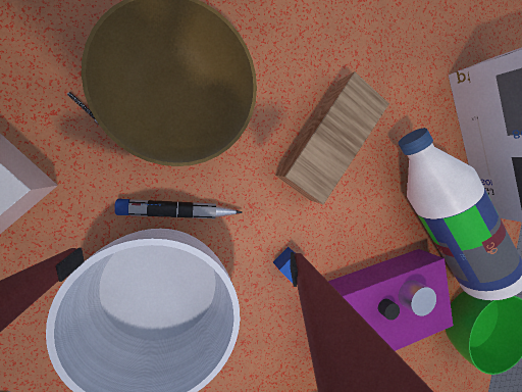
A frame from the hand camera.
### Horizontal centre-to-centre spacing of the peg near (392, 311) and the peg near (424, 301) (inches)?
1.3 in

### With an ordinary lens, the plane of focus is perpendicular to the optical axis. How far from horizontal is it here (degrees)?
15°

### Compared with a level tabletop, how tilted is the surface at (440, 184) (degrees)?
43°

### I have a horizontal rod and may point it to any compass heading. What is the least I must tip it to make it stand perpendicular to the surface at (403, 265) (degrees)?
0°

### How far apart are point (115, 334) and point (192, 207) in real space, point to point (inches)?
5.6 in

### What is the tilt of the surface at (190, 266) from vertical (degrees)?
90°

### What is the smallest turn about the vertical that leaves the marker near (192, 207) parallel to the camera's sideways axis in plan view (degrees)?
5°

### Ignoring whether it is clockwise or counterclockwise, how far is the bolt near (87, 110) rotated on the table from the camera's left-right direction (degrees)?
46°

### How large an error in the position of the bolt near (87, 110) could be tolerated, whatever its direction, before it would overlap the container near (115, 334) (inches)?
4.0 in

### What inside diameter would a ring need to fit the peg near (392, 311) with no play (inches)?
0.7 in

